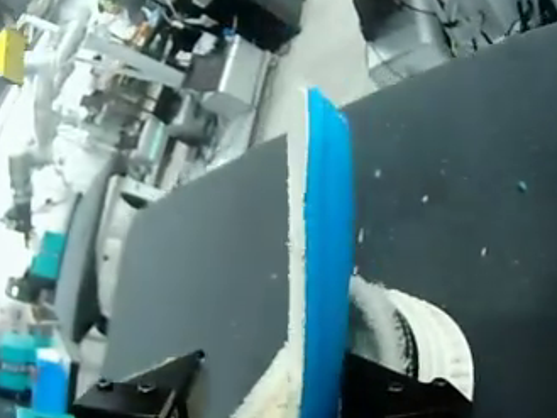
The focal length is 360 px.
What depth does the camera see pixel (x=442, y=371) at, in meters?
0.12 meters
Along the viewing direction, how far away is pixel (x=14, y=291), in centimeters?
382 centimeters
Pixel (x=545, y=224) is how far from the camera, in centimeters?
12 centimeters
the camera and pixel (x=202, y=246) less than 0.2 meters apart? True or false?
false
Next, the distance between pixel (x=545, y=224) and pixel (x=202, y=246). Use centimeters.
31 centimeters
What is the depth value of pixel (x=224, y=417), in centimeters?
24 centimeters
